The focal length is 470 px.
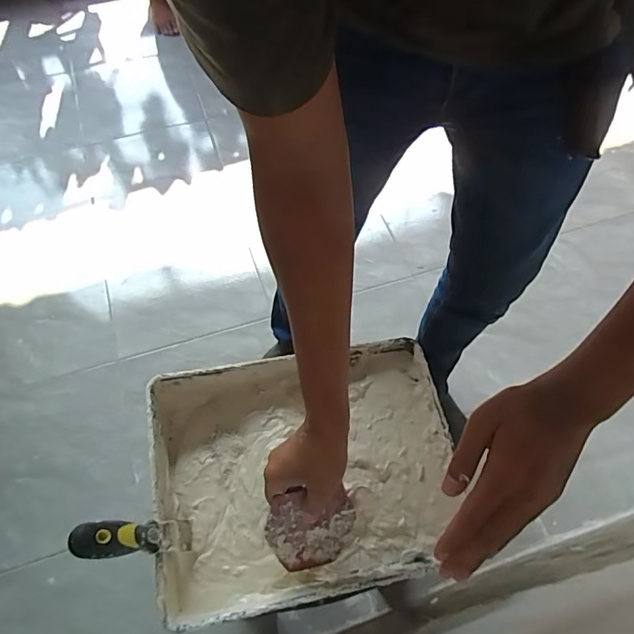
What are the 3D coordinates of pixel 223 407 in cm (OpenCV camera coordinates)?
(-12.2, 11.9, 60.8)

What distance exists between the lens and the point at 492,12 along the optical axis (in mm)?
426

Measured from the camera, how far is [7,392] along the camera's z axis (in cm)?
107.8

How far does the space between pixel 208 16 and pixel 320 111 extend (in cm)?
11.1

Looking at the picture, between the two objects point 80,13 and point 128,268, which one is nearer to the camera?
point 128,268

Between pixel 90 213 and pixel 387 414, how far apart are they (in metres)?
1.15

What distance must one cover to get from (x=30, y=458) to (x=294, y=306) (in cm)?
90.8

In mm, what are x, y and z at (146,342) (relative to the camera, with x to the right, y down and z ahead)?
(-424, 64, 1159)

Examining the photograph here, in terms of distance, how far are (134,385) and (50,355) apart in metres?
0.24

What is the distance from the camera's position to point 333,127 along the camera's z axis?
376 mm

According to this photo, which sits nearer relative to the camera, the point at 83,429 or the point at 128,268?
the point at 83,429

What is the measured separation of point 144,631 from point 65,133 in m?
1.42

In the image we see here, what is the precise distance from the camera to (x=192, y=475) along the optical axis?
0.57m

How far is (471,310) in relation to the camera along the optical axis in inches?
30.75

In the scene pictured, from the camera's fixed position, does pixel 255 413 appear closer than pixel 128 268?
Yes

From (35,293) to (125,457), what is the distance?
541 millimetres

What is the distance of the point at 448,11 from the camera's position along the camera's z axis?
42.7 cm

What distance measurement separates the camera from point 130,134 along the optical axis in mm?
2230

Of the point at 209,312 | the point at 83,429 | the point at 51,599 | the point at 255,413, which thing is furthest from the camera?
the point at 209,312

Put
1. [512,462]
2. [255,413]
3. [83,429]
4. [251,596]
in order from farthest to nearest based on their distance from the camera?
[83,429] > [255,413] > [251,596] > [512,462]

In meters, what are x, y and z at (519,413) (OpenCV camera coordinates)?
(0.148, 0.071, 0.341)

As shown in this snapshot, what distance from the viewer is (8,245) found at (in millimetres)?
1319

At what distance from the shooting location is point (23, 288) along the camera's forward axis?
1.23m
